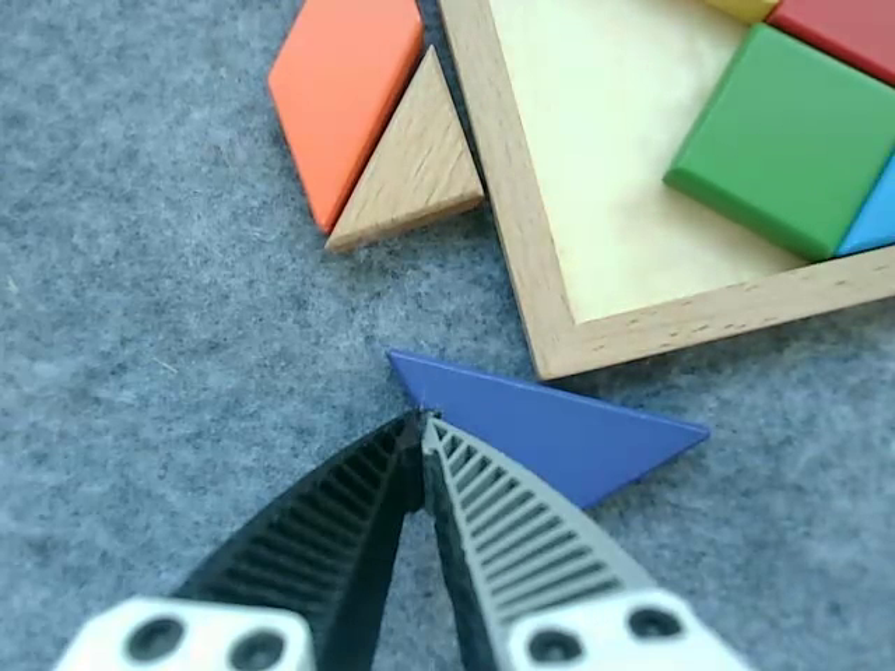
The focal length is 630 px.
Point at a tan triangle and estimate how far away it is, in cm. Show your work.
Location: (417, 181)
Opposite edges: (376, 146), (480, 201)
Size in the image = √((480 − 376)² + (201 − 146)²) = 118 px
Real size ≈ 2.4 cm
Depth = focal length × real size ÷ size in the image = 630 × 2.4 ÷ 118 = 12.8 cm
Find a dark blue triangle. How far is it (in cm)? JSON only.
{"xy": [585, 446], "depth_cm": 12.0}
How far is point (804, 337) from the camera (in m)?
0.130
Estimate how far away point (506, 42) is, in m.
0.135
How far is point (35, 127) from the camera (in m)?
0.142
